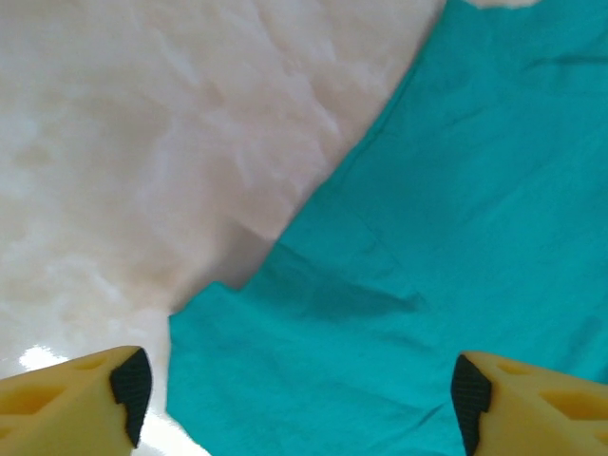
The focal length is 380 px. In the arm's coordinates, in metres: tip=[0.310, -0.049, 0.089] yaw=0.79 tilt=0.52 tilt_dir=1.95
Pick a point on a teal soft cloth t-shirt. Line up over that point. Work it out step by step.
Teal soft cloth t-shirt: pixel (454, 237)
Spot straight below the gripper: (263, 310)
Gap right in the picture ≈ 0.094 m
Gap up in the picture ≈ 0.033 m
Picture right, in the arm's axes = (cos(yaw), sin(yaw)) = (cos(0.79), sin(0.79)) = (0.704, 0.710)
Picture up, in the arm's axes = (-sin(yaw), cos(yaw)) = (-0.710, 0.704)
Move = gap right × picture right + gap up × picture up = 0.094 × (0.704, 0.710) + 0.033 × (-0.710, 0.704) = (0.043, 0.090) m
Target = tip + move = (0.310, -0.049) + (0.043, 0.090) = (0.353, 0.041) m
Length of the move = √(0.043² + 0.090²) = 0.100 m
Already lined up (within 0.02 m)? 0.100 ≥ 0.02, so no
